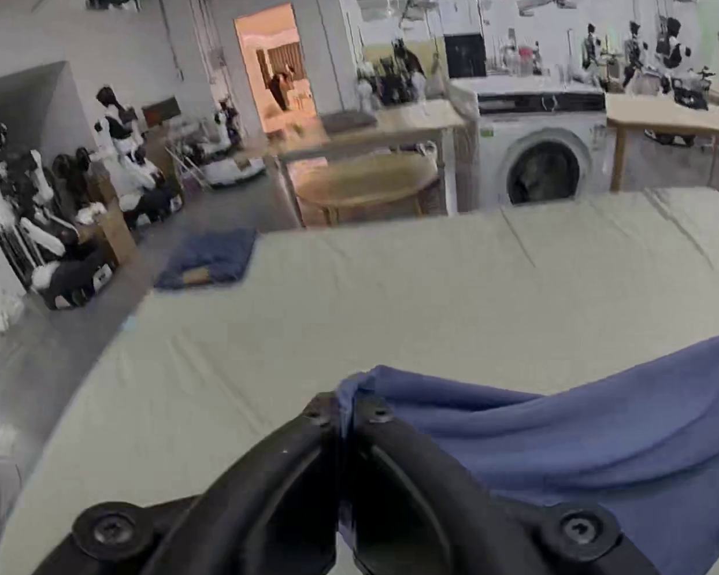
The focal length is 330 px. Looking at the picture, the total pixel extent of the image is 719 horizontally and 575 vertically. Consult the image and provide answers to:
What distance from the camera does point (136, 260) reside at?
232.9 cm

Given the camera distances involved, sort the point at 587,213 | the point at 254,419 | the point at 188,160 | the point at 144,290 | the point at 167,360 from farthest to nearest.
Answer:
the point at 188,160 → the point at 144,290 → the point at 587,213 → the point at 167,360 → the point at 254,419

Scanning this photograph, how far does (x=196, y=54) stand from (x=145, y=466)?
595.5 centimetres

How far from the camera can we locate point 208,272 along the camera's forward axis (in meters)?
0.784

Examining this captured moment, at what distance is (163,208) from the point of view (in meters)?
2.883

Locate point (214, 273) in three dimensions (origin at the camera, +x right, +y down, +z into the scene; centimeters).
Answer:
(-36.5, -3.0, 77.7)

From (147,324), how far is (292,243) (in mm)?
452

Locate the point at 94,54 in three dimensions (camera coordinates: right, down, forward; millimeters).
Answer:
(-3608, -3084, 2684)

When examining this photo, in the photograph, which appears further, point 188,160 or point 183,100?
point 183,100

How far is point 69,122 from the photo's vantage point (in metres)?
2.824

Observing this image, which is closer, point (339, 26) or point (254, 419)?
point (254, 419)

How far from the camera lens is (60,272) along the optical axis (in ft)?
5.663

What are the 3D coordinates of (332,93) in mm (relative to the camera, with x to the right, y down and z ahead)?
(-446, -3426, 5135)

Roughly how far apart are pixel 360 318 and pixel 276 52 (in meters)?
6.002

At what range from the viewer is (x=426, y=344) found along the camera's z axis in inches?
21.68

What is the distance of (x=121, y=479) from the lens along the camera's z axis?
38.0 cm

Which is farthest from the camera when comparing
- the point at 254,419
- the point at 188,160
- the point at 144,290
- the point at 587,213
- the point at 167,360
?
the point at 188,160

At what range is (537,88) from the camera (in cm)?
99.2

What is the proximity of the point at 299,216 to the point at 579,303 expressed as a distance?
140.1 cm

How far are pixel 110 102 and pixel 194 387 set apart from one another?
3361 mm

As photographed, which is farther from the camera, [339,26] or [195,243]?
[339,26]

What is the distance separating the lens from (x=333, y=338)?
0.593 metres

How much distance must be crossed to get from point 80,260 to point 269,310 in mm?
2245
